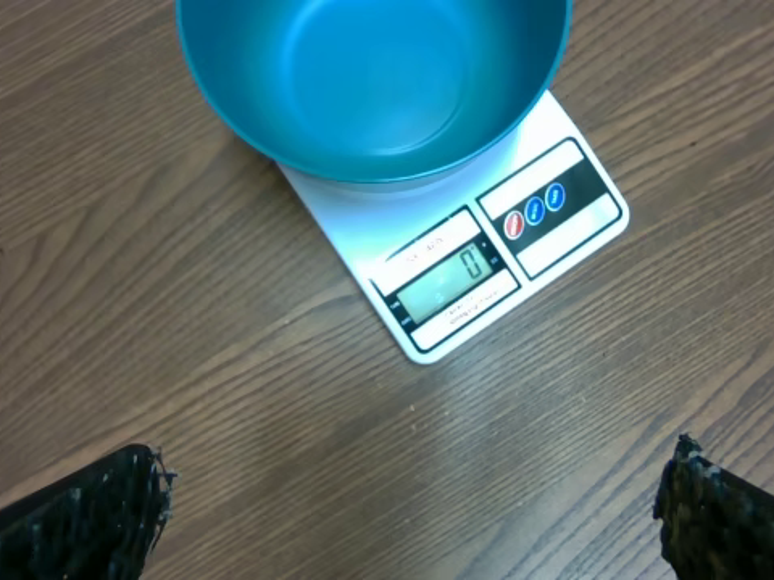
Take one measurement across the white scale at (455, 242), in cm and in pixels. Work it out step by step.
True span ≈ 15.1 cm
Edges: (351, 270), (572, 122)
Span in pixels = √((572 - 351)² + (270 - 122)²) = 266 px
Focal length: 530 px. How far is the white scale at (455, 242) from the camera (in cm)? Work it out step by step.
Distance from the camera = focal length × true span / span in pixels = 530 × 15.1 / 266 = 30.1 cm
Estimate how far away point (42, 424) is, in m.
0.294
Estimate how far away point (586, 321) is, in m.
0.305
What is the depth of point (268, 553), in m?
0.286
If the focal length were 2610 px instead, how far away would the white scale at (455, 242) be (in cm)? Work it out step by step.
Distance from the camera = focal length × true span / span in pixels = 2610 × 15.1 / 266 = 148.2 cm
